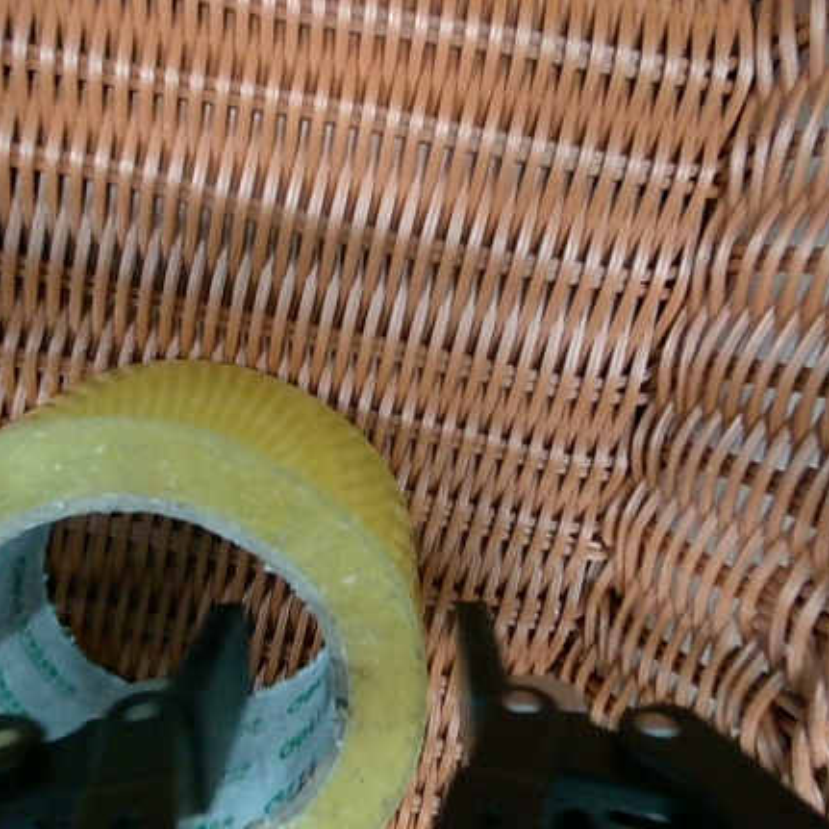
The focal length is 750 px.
The basket at <614, 202> is positioned to the gripper's right.
To be aimed dead at the basket at <614, 202>, I should move in my camera view up.
